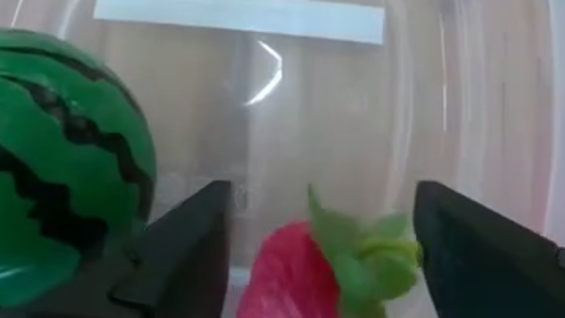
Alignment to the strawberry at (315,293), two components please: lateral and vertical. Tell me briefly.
Roughly 0.4 cm left and 1.9 cm down.

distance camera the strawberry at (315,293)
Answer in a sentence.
It's 11.2 cm away.

